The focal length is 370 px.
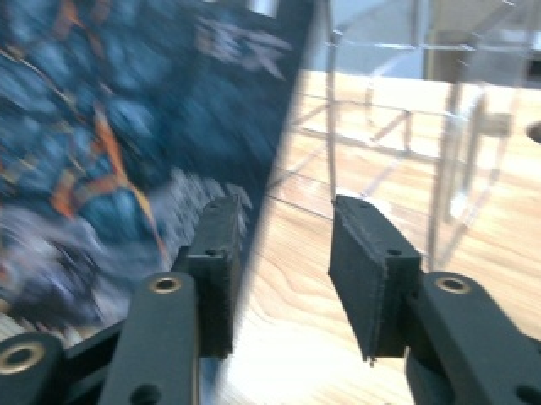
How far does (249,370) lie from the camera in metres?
0.214

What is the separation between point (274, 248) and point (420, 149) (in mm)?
177

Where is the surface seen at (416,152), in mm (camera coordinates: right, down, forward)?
(137, -47, 351)

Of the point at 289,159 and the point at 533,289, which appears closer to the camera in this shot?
the point at 533,289

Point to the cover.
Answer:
[68, 142]

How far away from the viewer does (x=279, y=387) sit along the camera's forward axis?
0.204 meters

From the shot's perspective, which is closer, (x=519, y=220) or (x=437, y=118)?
(x=519, y=220)

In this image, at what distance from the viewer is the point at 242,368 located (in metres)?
0.215

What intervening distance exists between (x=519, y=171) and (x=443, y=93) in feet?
0.536

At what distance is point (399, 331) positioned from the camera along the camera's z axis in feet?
0.246

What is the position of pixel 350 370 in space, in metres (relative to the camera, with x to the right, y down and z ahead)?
(0.044, 0.093, 0.204)

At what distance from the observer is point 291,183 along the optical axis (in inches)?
13.81

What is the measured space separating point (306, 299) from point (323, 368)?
4.8cm

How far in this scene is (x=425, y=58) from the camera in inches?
57.46

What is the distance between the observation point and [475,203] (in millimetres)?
284

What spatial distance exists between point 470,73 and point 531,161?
193mm

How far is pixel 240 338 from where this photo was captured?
0.231 m
